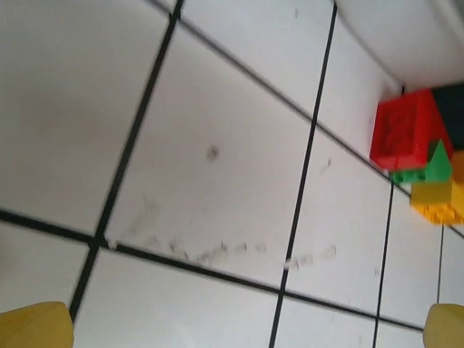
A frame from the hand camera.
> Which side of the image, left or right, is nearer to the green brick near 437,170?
right
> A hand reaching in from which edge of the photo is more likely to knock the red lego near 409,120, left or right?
right
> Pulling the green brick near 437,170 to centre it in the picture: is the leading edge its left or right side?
left
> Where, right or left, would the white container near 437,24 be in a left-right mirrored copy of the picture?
left
